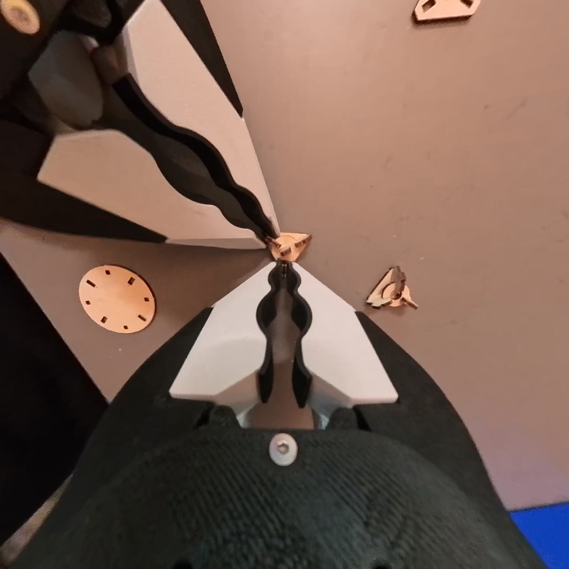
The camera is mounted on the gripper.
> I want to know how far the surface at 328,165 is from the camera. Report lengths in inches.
5.6 in
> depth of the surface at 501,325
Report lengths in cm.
17.7 cm
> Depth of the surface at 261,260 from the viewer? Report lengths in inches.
6.4 in
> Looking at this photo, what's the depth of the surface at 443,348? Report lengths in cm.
18.4 cm
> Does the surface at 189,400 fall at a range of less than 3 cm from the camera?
no
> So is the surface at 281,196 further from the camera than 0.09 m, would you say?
yes
